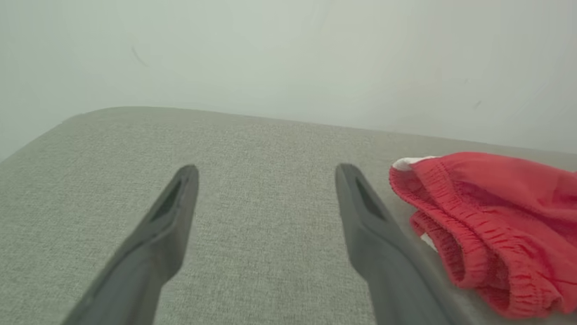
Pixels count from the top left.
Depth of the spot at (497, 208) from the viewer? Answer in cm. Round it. 24 centimeters
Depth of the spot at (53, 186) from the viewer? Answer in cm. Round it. 29 centimeters
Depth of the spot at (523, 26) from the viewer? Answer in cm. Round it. 53 centimeters
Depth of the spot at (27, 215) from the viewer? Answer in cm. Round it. 26 centimeters
